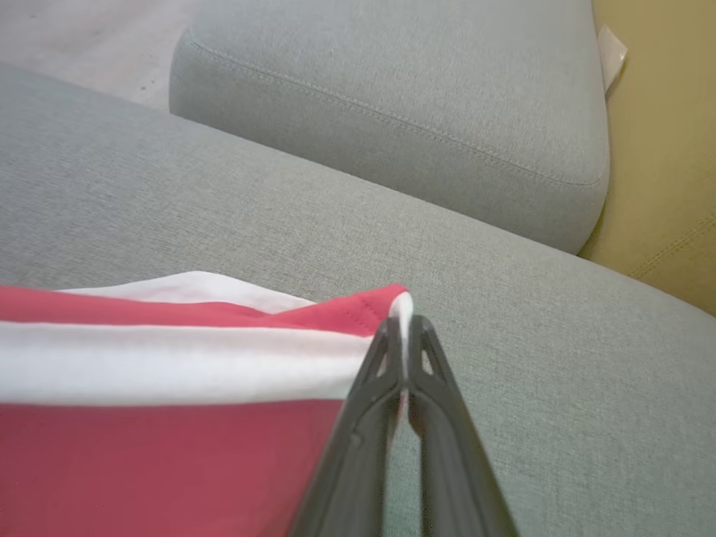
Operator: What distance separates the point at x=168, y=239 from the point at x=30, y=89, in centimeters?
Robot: about 20.6cm
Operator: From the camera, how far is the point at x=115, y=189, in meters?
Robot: about 0.253m
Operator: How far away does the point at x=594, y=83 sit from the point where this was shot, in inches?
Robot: about 20.3in
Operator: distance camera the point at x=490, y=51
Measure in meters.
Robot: about 0.478m
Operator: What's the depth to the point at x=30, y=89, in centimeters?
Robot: about 31.4cm
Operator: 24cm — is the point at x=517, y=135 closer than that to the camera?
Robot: no
